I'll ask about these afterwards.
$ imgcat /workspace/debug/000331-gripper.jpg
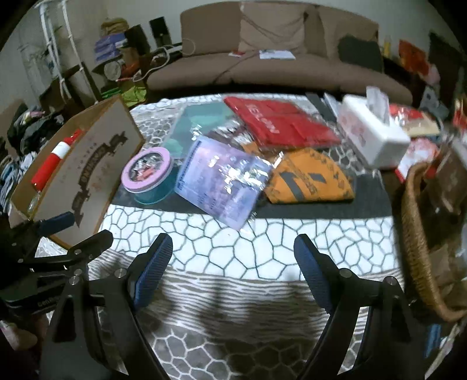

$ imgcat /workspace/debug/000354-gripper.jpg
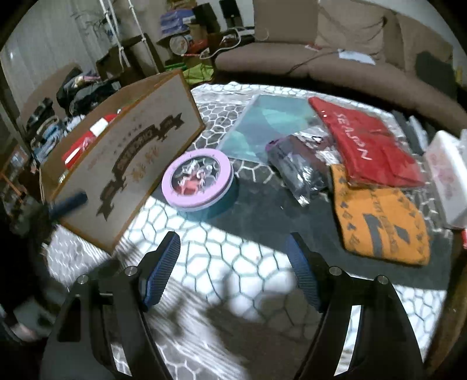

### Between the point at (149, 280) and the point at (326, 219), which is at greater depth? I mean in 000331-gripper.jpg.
The point at (326, 219)

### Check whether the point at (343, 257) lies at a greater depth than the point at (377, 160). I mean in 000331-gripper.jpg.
No

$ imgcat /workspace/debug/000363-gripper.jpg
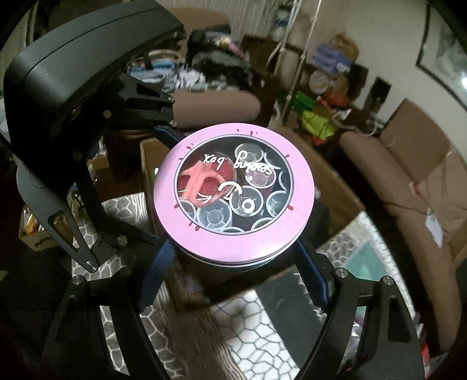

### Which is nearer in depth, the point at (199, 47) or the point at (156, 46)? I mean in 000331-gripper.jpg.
The point at (199, 47)

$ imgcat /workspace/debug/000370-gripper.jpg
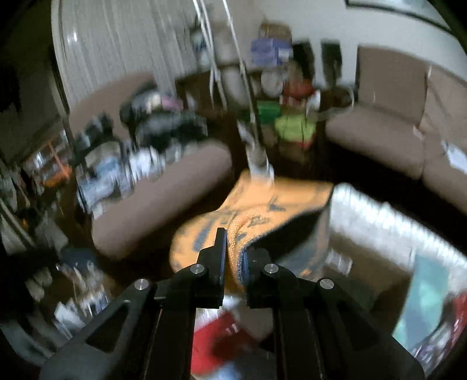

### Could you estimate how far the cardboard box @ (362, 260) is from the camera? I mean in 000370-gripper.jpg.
About 20.5 cm

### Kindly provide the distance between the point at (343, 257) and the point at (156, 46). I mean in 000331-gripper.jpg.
About 218.1 cm

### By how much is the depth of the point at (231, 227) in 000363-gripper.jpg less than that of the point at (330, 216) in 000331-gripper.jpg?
15.3 cm

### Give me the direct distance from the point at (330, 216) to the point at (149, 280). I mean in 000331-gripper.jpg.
About 26.4 cm

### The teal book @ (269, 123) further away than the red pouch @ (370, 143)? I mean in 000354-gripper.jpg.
Yes

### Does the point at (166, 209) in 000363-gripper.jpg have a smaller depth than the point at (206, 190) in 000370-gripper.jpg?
Yes

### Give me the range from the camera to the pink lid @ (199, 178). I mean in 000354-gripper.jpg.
About 25.1 cm

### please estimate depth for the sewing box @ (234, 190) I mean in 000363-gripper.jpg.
About 11.5 cm

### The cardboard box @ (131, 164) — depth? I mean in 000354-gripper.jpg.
About 25.9 cm

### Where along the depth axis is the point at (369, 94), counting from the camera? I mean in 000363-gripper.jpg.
About 118.9 cm

